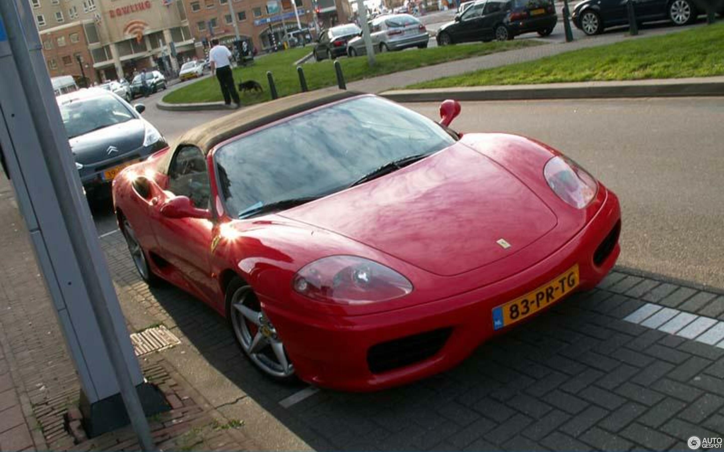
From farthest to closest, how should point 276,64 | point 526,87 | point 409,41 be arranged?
point 276,64 > point 409,41 > point 526,87

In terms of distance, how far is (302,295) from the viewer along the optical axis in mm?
3762

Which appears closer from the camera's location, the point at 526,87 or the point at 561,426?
the point at 561,426

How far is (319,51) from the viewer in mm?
38938

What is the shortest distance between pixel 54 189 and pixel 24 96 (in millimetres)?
606

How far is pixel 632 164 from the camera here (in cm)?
736

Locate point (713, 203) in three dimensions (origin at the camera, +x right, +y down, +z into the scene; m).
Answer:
(2.56, -0.17, 5.79)

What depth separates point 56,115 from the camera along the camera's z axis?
12.7ft

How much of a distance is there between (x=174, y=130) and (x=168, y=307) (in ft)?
48.8

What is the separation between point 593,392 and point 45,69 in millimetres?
3034

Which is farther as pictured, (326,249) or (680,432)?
(326,249)

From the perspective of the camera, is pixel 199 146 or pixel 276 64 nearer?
pixel 199 146

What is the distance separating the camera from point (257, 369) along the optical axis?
4.46 m

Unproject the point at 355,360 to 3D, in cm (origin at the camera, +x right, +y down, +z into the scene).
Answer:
(-3, 62, 362)

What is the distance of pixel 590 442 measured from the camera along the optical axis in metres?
3.16

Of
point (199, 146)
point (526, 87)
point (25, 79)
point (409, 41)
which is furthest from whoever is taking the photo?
point (409, 41)

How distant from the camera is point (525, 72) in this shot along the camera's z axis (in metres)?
14.1

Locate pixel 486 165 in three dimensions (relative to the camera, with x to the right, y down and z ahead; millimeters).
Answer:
(718, -348, 4578)

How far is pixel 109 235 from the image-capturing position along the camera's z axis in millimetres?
9297

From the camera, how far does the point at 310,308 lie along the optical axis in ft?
12.2

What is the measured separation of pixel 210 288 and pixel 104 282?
921 millimetres

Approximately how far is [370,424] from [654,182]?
3.97m

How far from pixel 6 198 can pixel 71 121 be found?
12.7 feet
